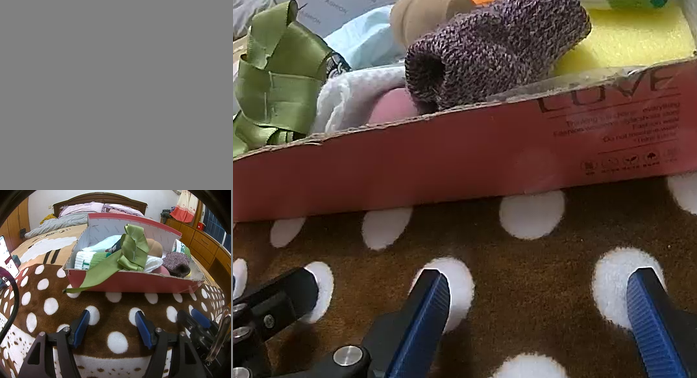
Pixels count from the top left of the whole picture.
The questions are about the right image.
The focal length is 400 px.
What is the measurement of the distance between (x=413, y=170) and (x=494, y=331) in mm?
66

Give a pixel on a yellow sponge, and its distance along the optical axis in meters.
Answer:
(630,39), 0.158 meters

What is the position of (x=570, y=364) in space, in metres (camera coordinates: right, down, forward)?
(0.028, 0.051, 0.104)

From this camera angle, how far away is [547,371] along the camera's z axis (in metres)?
0.106

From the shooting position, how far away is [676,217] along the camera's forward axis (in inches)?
4.84

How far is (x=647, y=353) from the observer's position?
87 millimetres

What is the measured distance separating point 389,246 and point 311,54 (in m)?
0.092

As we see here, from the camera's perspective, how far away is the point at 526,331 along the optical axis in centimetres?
11.7

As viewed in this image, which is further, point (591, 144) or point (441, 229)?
point (441, 229)

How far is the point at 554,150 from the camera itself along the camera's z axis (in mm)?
133

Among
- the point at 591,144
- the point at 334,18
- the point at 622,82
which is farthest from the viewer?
the point at 334,18

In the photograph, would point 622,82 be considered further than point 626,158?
No

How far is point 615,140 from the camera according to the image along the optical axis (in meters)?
0.125

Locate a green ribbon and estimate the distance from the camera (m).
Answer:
(276, 75), 0.164 m

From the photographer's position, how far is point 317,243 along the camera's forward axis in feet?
0.597

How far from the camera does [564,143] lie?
13.0cm

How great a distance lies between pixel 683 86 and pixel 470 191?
0.088m

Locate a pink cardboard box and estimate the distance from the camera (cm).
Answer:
[474,154], 13.9 cm

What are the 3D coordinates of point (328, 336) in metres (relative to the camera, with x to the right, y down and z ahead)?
(-0.055, 0.057, 0.144)

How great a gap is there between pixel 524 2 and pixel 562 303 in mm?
105

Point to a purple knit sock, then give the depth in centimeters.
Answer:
(494, 43), 13.2 centimeters
